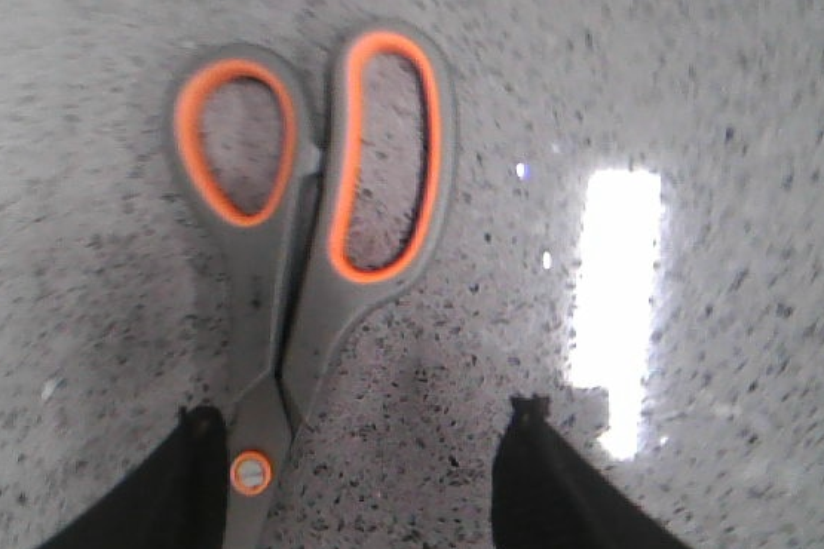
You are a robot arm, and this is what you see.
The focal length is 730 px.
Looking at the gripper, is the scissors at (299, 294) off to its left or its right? It's left for the scissors at (299, 294).
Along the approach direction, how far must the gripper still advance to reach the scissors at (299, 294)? That'd be 3.1 inches.
